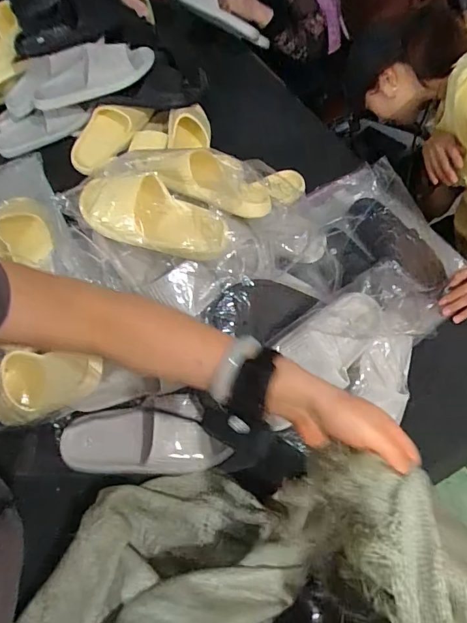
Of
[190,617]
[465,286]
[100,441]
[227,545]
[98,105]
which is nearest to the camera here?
[190,617]

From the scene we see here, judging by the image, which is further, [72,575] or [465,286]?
[465,286]

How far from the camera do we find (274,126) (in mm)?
1146

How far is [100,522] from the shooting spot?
56.1 cm

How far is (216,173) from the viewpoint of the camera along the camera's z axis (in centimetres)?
70.4

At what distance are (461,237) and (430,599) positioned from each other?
90.6 centimetres

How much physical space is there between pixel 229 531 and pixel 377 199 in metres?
0.700

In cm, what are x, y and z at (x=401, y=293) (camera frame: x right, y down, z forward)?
(29.7, -3.1, 74.7)

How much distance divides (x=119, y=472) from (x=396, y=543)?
1.447 feet

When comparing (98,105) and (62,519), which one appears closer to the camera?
(62,519)

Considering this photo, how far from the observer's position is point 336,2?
130.9 cm

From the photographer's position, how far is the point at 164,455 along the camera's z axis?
63.2 cm

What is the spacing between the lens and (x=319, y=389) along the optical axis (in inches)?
14.74

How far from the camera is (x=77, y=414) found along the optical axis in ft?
2.212

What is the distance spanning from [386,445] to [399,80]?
90.2 centimetres

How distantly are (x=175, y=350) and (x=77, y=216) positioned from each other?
0.386 meters

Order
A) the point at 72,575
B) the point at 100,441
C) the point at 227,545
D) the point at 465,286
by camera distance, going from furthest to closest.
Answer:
1. the point at 465,286
2. the point at 100,441
3. the point at 227,545
4. the point at 72,575

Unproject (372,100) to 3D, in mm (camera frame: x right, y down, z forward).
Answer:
(330, -503, 1007)

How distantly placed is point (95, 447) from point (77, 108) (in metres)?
0.792

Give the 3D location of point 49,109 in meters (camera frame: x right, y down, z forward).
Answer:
(-0.439, -0.483, 1.009)

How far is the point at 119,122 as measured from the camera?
1.026 meters

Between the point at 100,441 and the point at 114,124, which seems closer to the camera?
the point at 100,441

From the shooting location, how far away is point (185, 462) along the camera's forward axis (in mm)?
647
